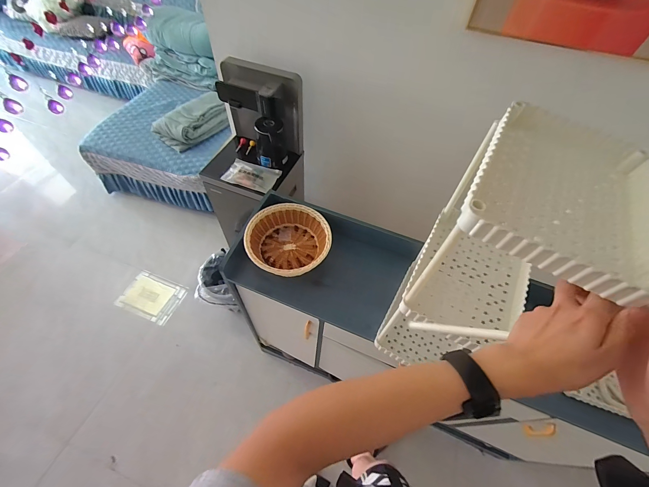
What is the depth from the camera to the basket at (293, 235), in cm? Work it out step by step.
Opposite edges: (243, 239), (332, 239)
Actual size across the view ~ 26.1 cm
Apparent size = 332 - 243 = 89 px
Focal length ~ 290 px
Distance from the camera = focal length * actual size / apparent size = 290 * 26.1 / 89 = 85.0 cm
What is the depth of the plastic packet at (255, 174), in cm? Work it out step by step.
Opposite edges: (228, 169), (275, 182)
Actual size across the view ~ 19.6 cm
Apparent size = sqrt((275 - 228)**2 + (182 - 169)**2) = 49 px
Distance from the camera = focal length * actual size / apparent size = 290 * 19.6 / 49 = 116.0 cm
